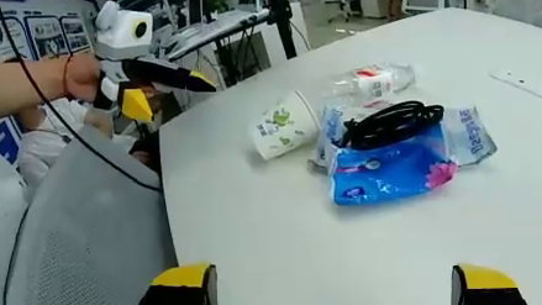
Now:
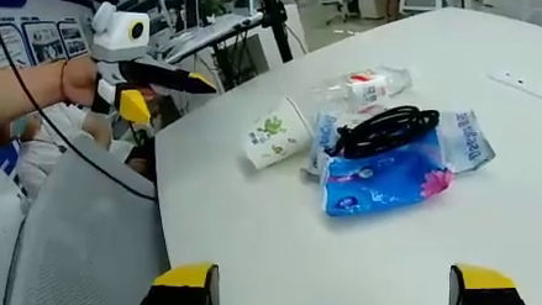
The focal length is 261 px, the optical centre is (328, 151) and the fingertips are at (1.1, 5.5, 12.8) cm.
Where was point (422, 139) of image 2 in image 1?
[427, 132]
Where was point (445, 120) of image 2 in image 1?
[448, 115]
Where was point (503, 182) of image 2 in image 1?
[504, 176]
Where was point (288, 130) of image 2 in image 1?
[296, 122]
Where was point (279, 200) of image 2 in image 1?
[286, 190]
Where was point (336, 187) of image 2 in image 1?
[344, 177]
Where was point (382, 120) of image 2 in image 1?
[388, 114]
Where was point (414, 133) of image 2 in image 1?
[419, 127]
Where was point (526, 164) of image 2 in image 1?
[527, 160]
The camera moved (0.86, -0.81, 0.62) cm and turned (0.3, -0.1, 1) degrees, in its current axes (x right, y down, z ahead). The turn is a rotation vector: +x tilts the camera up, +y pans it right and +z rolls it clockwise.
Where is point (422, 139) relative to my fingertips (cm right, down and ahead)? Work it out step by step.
Match in image 1: (427, 132)
Lens distortion: small
Corrected for the turn = (427, 132) rotated by (-0.3, 0.1, -1) degrees = (427, 132)
Shift in y = 132 - 139 = -7 px, too small to triangulate
Estimated depth ≈ 26.2 cm
Right of the camera ≈ 9.9 cm
Down from the camera ≈ -1.3 cm
From the fingertips = (right, down, depth) - fingertips = (9.9, -1.3, 26.2) - (1.1, 5.5, 12.8) = (8.8, -6.8, 13.4) cm
Between the fingers? no
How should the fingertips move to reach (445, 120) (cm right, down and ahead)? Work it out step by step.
Match in image 1: (448, 115)
Lens distortion: small
Corrected for the turn = (448, 115) rotated by (-0.3, 0.1, -1) degrees = (448, 114)
Shift in y = 114 - 120 = -6 px, too small to triangulate
Estimated depth ≈ 31.7 cm
Right of the camera ≈ 15.3 cm
Down from the camera ≈ -4.1 cm
From the fingertips = (right, down, depth) - fingertips = (15.3, -4.1, 31.7) - (1.1, 5.5, 12.8) = (14.2, -9.6, 18.9) cm
Between the fingers? no
